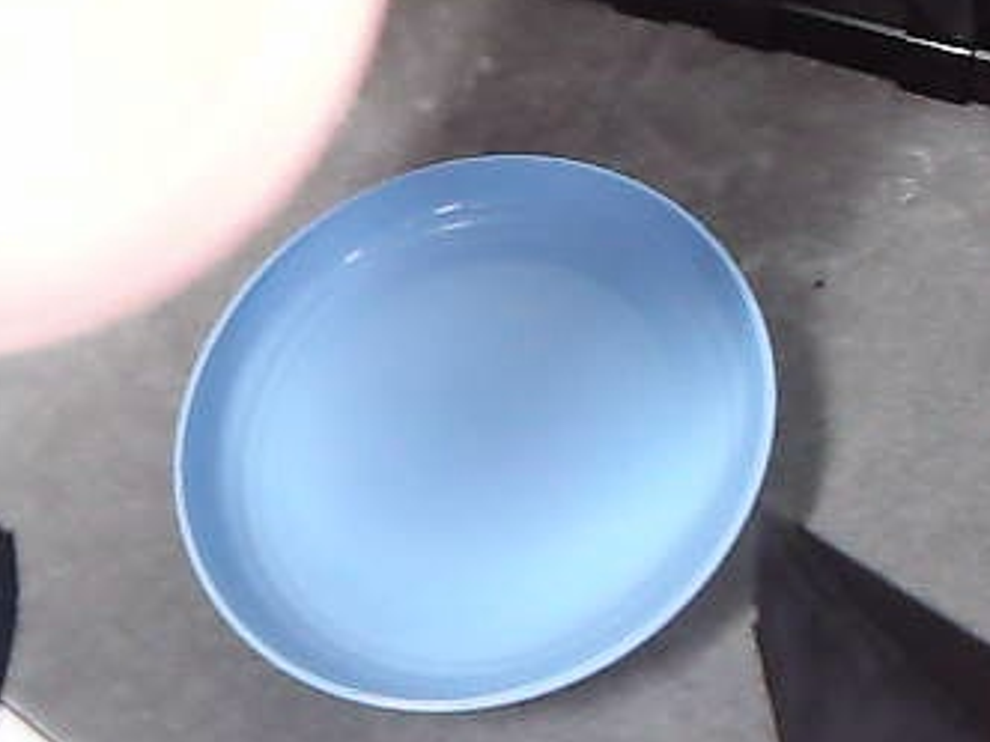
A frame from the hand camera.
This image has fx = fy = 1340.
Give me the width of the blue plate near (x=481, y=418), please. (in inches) roughly 7.7 inches
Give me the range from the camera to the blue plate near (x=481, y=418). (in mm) roughly 447 millimetres
